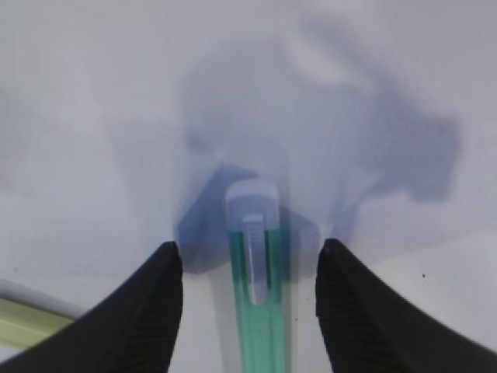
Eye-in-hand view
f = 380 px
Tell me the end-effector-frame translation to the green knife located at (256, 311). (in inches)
0.1 inches to the right; 0.6 inches down; 0.4 inches back
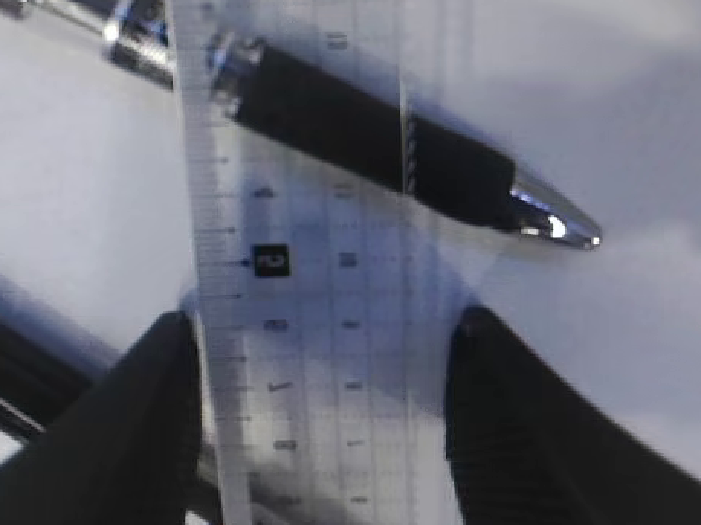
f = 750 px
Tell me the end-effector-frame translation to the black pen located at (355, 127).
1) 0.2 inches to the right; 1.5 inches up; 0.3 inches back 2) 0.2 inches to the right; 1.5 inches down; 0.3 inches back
1
